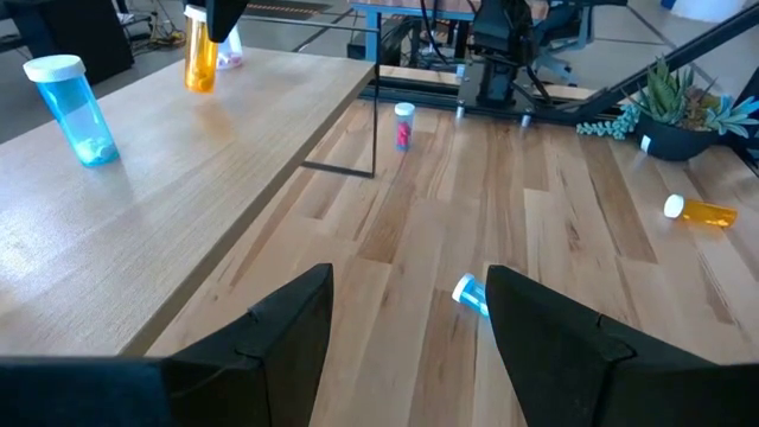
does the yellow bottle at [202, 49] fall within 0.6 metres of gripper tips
Yes
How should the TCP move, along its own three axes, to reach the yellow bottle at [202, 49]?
Left 0.147 metres, up 0.076 metres, forward 0.217 metres
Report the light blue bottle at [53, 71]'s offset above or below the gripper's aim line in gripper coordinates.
Up 0.059 metres
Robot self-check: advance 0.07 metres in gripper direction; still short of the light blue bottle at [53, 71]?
Yes
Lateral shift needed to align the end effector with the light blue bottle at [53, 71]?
Left 0.190 metres
